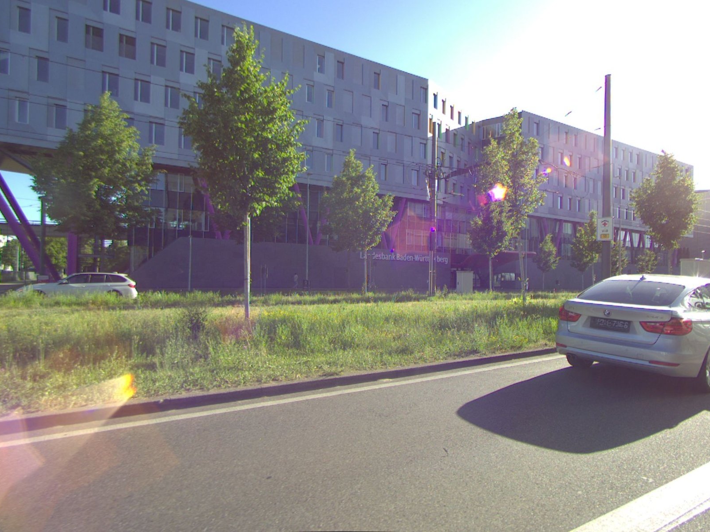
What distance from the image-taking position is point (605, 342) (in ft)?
16.8

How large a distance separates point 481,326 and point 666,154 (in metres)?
17.7

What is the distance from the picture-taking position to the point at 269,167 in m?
10.1

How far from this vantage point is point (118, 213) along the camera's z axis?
2919cm

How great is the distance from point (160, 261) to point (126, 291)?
24.5 metres

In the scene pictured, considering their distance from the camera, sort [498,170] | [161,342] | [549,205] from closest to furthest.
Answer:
1. [161,342]
2. [498,170]
3. [549,205]

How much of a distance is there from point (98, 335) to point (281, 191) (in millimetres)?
4967

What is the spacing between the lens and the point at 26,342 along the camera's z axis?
22.0ft

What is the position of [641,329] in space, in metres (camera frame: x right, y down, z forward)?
(3.36, 0.71, 5.19)

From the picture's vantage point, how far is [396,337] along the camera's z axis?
8.07 metres

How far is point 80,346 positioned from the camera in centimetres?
660

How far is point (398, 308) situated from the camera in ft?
36.7

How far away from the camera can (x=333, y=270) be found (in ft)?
173

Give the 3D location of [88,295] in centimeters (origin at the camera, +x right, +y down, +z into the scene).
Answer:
(-1030, 110, 1670)

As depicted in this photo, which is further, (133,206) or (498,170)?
(133,206)

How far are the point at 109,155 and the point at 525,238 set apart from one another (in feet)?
208

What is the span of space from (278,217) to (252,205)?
1060 inches

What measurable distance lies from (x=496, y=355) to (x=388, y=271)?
1961 inches

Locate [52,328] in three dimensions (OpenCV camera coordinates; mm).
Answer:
(-5446, 1086, 7755)

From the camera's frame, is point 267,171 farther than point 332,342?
Yes

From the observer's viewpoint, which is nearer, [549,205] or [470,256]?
[470,256]

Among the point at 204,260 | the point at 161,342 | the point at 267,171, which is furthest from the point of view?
the point at 204,260

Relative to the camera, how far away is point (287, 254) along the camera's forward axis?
4970 centimetres
